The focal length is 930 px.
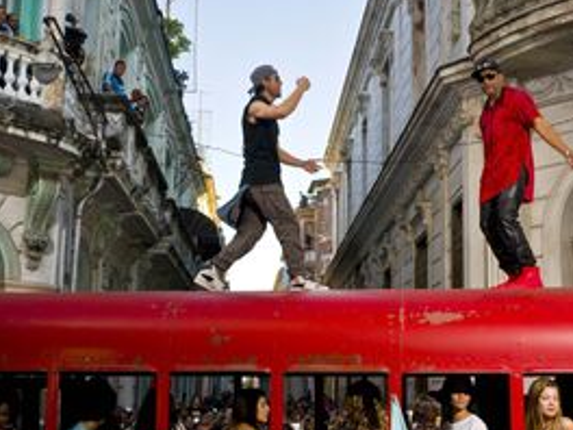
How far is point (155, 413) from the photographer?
666cm

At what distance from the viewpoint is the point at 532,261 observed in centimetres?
749

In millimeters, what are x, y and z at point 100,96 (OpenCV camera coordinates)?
(-3192, -2026, 16179)

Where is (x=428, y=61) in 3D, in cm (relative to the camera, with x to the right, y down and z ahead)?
(280, -300, 1843)

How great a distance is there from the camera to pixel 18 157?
43.6 feet

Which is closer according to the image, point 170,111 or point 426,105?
point 426,105

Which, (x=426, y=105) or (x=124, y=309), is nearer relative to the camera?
(x=124, y=309)

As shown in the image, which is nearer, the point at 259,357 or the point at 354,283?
the point at 259,357

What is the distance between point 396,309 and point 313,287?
0.97 metres

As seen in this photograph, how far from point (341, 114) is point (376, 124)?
10.6 metres

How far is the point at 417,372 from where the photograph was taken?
21.0 ft

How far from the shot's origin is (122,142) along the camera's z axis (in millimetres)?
16878

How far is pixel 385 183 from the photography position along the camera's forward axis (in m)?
21.8

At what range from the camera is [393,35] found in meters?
24.0

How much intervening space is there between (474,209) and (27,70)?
21.9ft

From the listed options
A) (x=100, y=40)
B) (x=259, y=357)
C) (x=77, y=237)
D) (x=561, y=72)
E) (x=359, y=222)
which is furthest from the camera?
(x=359, y=222)

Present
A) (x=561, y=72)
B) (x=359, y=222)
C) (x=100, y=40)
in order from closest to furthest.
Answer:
(x=561, y=72) < (x=100, y=40) < (x=359, y=222)

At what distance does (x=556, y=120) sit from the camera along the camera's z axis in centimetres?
1269

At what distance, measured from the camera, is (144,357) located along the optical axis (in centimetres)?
669

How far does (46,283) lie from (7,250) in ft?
2.33

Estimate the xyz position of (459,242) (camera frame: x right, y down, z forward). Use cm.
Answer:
(289, 46, 1550)

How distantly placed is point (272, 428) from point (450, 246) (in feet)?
31.8

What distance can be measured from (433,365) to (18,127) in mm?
8197
